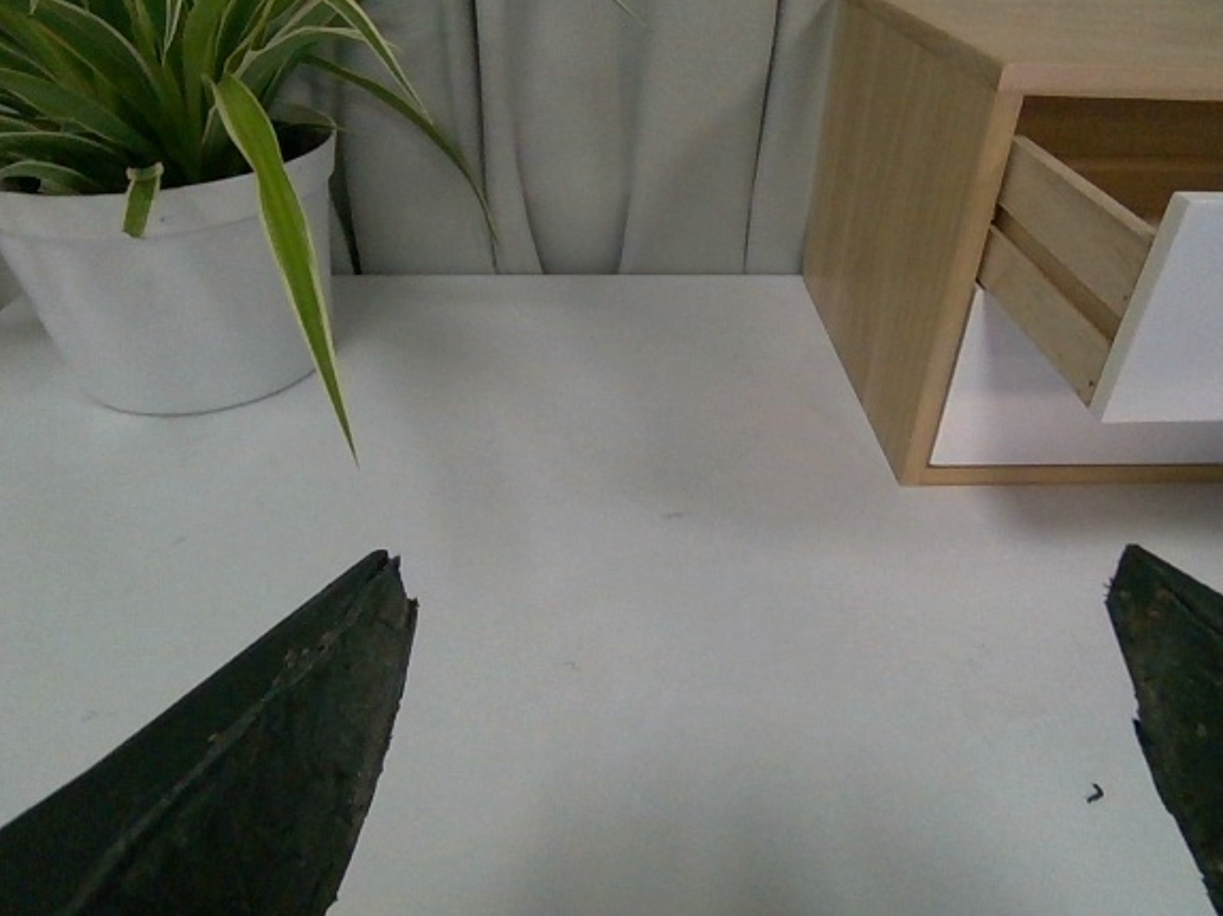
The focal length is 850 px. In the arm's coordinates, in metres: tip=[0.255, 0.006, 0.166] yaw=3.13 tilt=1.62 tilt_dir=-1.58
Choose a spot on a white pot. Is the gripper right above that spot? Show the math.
White pot: at (167, 301)
Where the gripper would land: below the image
Offset right in the image ≈ -0.254 m
Offset up in the image ≈ 0.314 m
Image right, in the arm's axes = (cos(yaw), sin(yaw)) = (cos(3.13), sin(3.13)) = (-1.000, 0.012)
Image up, in the arm's axes = (-sin(yaw), cos(yaw)) = (-0.012, -1.000)
Move = offset right × image right + offset up × image up = -0.254 × (-1.000, 0.012) + 0.314 × (-0.012, -1.000) = (0.250, -0.317) m
New position = tip + move = (0.255, 0.006) + (0.250, -0.317) = (0.505, -0.311) m
Length of the move = √(0.250² + (-0.317)²) = 0.404 m
Lined up (within 0.02 m)? 0.404 ≥ 0.02, so no
